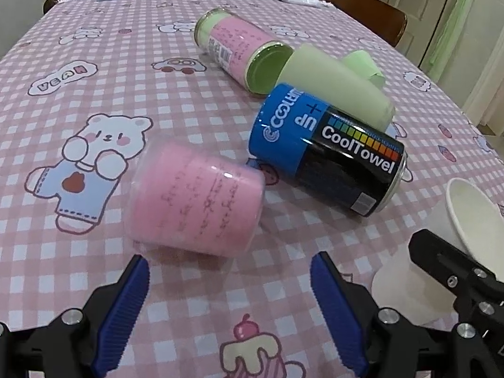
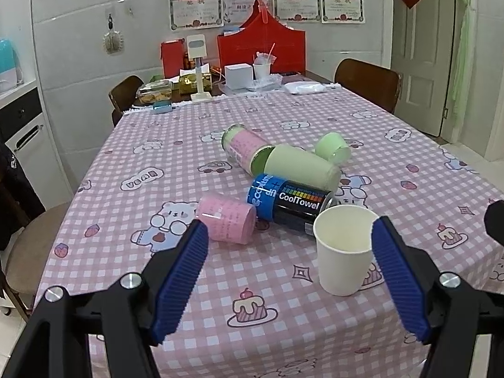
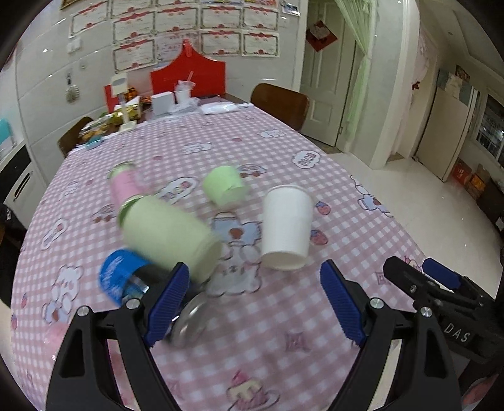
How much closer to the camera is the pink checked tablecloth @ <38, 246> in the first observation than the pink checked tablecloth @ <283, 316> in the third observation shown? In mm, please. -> 27 mm
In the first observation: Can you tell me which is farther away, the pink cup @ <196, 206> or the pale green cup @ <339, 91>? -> the pale green cup
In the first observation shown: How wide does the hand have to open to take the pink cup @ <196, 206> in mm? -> 67 mm
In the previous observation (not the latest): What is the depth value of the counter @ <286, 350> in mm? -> 245 mm
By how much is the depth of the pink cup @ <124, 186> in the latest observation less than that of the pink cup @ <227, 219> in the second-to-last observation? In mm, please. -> 106 mm
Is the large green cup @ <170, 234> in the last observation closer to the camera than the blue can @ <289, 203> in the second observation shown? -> yes
